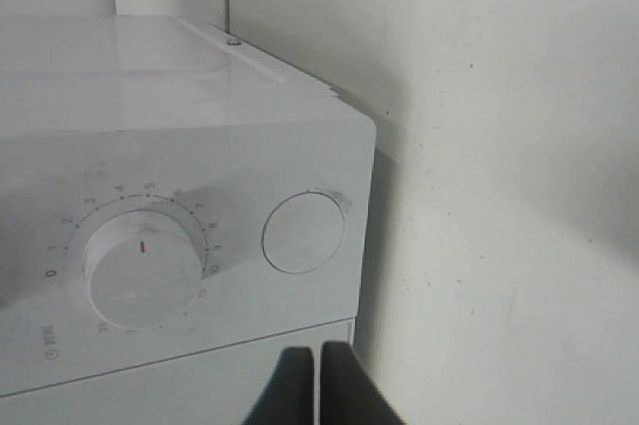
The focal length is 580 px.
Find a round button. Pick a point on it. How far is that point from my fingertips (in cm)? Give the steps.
Where the fingertips would meet: pixel (306, 386), depth ≈ 12.0 cm
Round button: pixel (303, 229), depth ≈ 22.9 cm
Ahead = object depth − fingertip depth = 22.9 − 12.0 = 10.9 cm
Right of the fingertips ≈ -0.1 cm
Down from the fingertips ≈ -3.3 cm
Distance = √(ahead² + right² + down²) = √(10.9² + (-0.1)² + (-3.3)²) = 11.4 cm
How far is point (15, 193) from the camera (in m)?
0.182
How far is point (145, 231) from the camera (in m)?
0.191
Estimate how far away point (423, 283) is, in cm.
23.8
